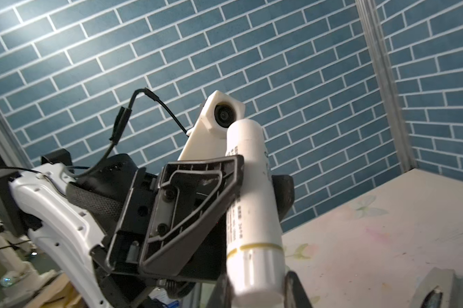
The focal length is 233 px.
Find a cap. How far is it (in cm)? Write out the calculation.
Pixel: (255, 275)
Endpoints: (229, 277), (283, 277)
Apparent span = 283 − 229 = 54 px
Physical span ≈ 2.1 cm
Depth = focal length × physical span / apparent span = 233 × 2.1 / 54 = 9.1 cm
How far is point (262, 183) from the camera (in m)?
0.113
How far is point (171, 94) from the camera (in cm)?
64.6
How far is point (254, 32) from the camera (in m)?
0.654
